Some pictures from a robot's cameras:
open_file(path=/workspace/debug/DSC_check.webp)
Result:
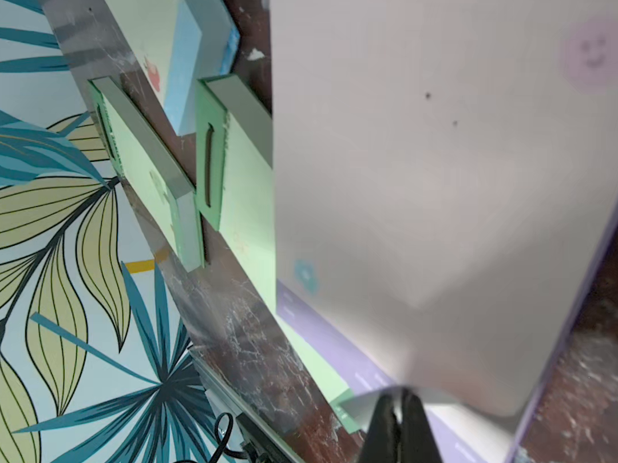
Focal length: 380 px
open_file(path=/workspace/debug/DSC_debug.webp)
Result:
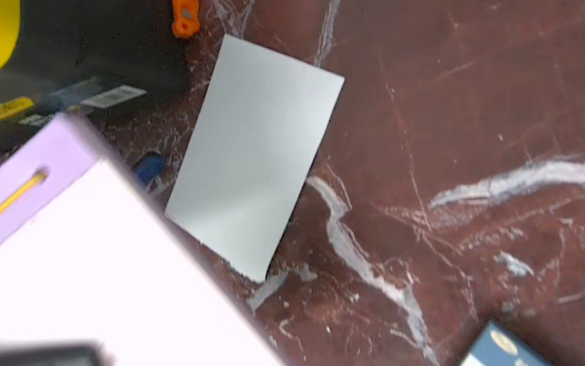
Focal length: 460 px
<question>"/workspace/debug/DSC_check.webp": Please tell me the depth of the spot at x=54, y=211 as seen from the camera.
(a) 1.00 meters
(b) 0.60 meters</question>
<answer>(b) 0.60 meters</answer>
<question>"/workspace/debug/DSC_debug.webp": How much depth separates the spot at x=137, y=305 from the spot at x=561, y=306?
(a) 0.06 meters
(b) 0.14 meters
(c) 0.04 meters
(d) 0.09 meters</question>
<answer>(c) 0.04 meters</answer>
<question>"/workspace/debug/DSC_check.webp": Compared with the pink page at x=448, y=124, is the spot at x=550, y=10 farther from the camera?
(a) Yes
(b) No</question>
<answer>(b) No</answer>
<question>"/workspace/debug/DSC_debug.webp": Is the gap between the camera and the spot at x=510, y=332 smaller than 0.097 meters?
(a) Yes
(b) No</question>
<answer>(b) No</answer>
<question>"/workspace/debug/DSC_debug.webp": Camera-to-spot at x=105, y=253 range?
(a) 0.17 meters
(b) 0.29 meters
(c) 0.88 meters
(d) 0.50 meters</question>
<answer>(a) 0.17 meters</answer>
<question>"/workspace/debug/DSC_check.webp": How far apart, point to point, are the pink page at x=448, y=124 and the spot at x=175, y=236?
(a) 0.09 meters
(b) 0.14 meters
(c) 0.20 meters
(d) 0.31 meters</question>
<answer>(d) 0.31 meters</answer>
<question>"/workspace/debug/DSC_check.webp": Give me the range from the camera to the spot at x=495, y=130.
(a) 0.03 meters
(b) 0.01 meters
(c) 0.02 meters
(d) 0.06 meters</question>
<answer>(d) 0.06 meters</answer>
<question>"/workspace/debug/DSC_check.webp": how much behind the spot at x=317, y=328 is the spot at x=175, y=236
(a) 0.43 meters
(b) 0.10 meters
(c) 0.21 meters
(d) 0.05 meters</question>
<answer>(c) 0.21 meters</answer>
